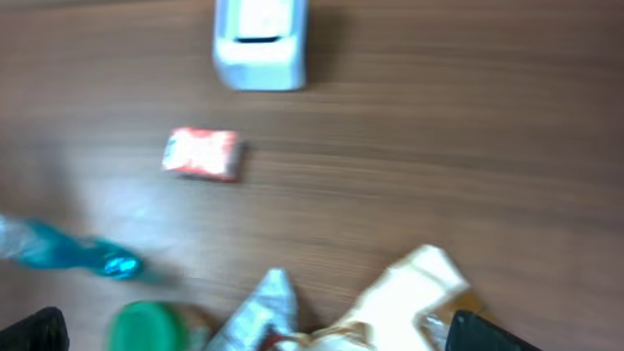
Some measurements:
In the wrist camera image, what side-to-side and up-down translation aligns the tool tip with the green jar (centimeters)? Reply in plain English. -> Just 8.5 cm to the left and 18.5 cm down.
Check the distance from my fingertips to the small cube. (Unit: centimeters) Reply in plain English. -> Around 36.4 cm, I'd say.
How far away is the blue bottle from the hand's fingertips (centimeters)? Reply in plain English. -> I estimate 29.6 cm.
